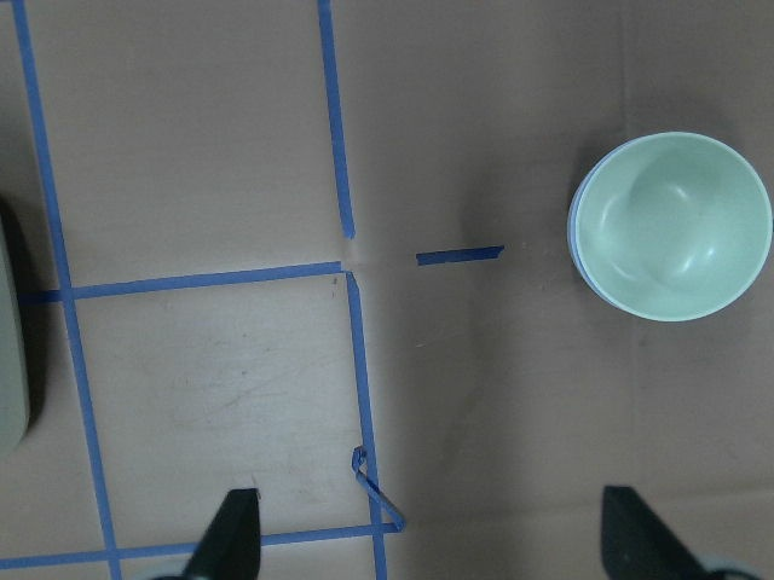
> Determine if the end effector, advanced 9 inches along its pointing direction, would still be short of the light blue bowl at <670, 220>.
yes
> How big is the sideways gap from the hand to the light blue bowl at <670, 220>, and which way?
8.6 inches to the right
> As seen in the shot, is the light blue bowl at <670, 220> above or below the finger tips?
above
